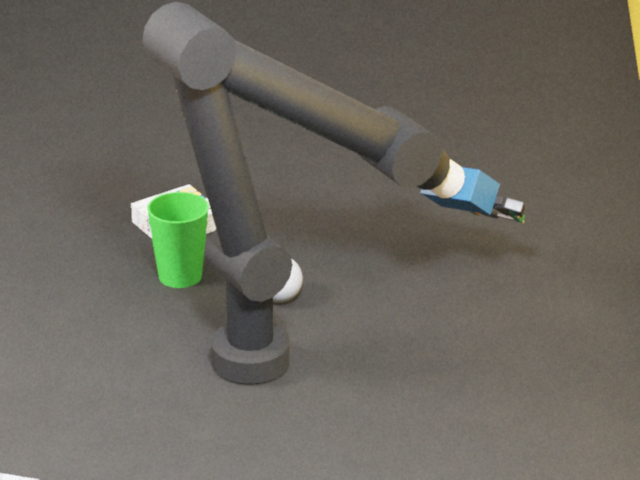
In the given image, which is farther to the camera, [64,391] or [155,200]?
[155,200]

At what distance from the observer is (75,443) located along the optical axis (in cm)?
226.9

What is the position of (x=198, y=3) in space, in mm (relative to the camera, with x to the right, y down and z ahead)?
(-183, -356, 3210)

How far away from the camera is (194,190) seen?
105.29 inches

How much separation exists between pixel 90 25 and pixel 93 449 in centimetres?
103.9

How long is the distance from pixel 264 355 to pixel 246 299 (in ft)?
0.233

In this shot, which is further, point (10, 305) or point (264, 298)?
point (10, 305)

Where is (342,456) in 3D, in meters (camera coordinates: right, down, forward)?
(0.024, 0.228, 2.251)

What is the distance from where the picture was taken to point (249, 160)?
279.7cm

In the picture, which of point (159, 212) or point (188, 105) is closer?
point (188, 105)

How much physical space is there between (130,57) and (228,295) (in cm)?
80.5

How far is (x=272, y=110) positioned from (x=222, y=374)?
32.4cm

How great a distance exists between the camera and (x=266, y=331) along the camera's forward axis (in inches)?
92.62

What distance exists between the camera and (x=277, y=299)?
248.3cm

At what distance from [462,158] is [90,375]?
0.667 m

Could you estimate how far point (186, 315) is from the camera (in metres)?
2.481

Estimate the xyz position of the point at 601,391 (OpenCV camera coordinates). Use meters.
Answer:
(0.310, 0.167, 2.353)

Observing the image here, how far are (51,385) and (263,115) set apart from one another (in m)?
0.674

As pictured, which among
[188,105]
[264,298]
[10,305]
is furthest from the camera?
[10,305]

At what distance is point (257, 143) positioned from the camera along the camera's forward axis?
9.306 feet

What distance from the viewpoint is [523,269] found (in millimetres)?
2569

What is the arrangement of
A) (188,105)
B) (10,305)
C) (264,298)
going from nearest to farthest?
(188,105), (264,298), (10,305)

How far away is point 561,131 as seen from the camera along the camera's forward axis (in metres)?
2.867
